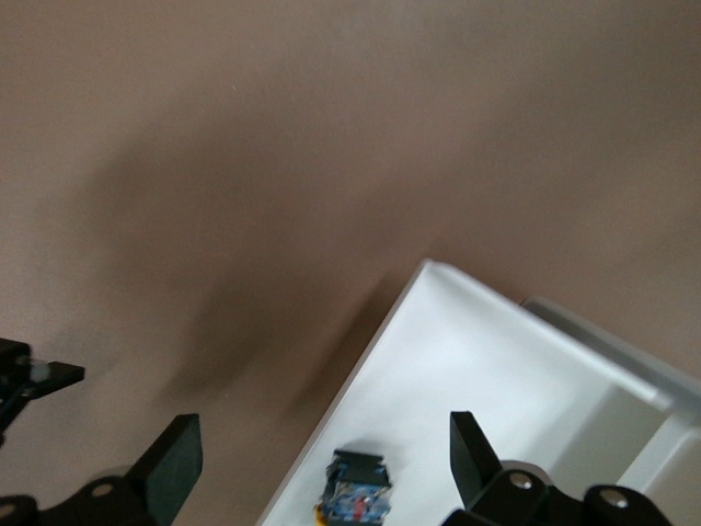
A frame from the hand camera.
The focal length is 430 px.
1. What's the distance from my viewpoint to the white tray floor at (422, 411)? [centimetres]
26.4 cm.
2. which one closer to camera, the surface at (434, 318) or the surface at (427, 235)?
The surface at (434, 318).
3. Which is further into the scene, the surface at (679, 239) or the surface at (392, 448)?
The surface at (679, 239).
4. How far from the camera would you say the surface at (187, 225) is? [centimetres]
29.8 cm.
